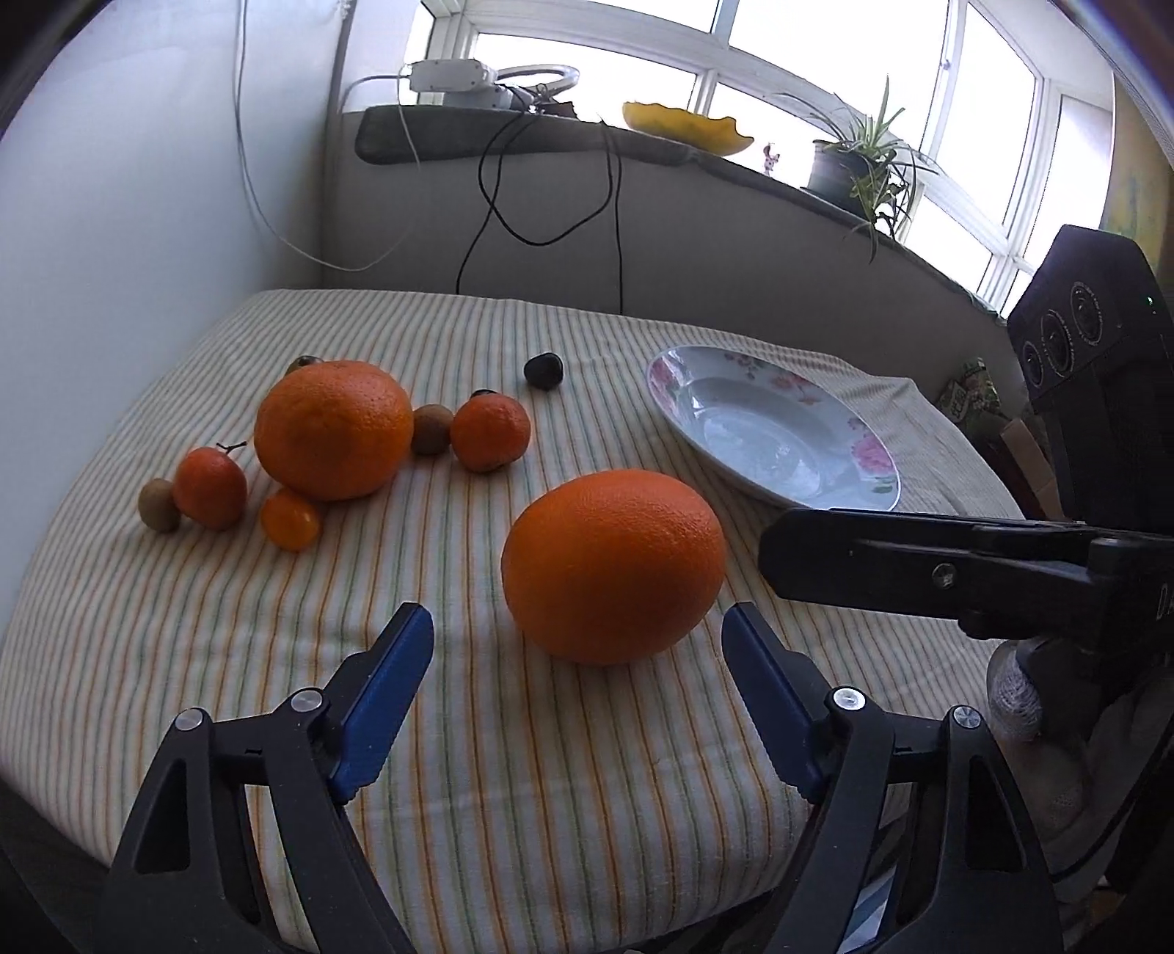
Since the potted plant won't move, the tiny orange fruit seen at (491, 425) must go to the right in the image to meet it.
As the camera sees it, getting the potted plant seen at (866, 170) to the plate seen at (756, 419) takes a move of 0.286 m left, 0.403 m down and 0.126 m back.
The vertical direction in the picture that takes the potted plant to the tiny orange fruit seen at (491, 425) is down.
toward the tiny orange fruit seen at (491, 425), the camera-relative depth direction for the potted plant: closer
